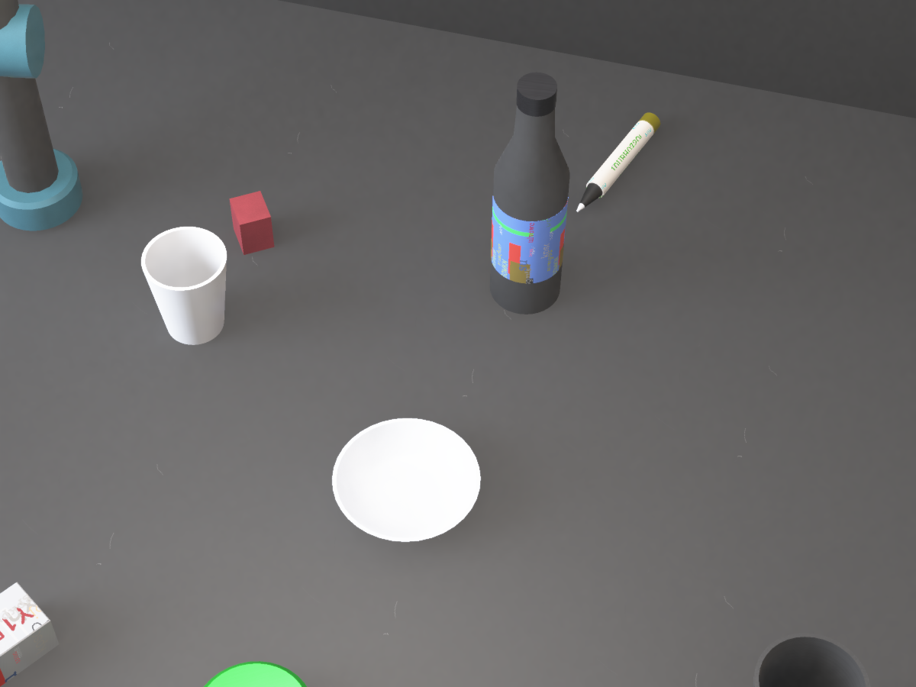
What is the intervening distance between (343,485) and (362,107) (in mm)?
434

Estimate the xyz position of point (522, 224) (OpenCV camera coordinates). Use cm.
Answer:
(5.1, -9.4, 132.8)

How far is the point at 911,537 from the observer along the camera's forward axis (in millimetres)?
1280

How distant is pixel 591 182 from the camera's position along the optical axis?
58.57 inches

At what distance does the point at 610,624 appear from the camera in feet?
4.038

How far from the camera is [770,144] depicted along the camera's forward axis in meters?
1.541

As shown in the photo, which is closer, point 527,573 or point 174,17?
point 527,573

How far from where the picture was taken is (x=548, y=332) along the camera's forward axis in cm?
140.2

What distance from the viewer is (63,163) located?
1470 millimetres

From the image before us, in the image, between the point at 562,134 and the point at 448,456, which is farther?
the point at 562,134

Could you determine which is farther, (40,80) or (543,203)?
(40,80)

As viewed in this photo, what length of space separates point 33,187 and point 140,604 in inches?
16.02

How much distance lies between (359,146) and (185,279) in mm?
232

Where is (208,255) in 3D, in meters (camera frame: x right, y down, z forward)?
(-0.204, -0.072, 1.374)

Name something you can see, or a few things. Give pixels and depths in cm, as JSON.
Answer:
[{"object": "block", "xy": [252, 222], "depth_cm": 142.5}, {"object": "marker", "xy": [620, 159], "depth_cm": 150.4}]

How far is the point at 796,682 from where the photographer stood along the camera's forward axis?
114.6 cm

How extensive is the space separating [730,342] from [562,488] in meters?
0.206

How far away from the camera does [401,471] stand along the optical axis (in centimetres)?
130.9
